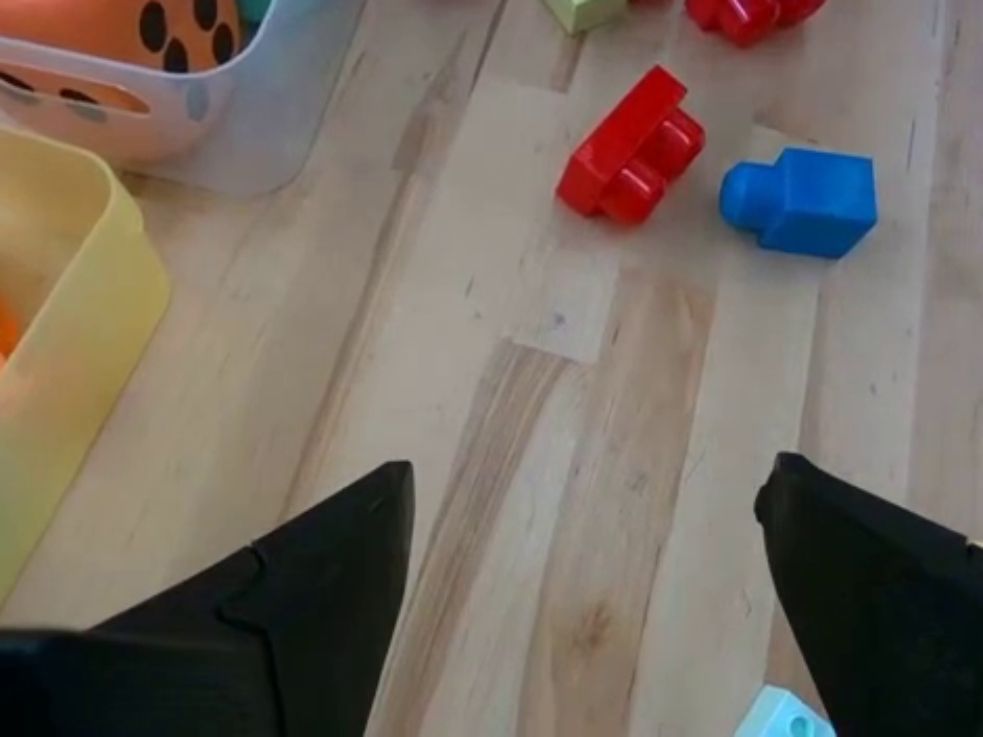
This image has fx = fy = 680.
Distance from the claw tips to the yellow tray at (x=46, y=406) is estimated at 200 mm.
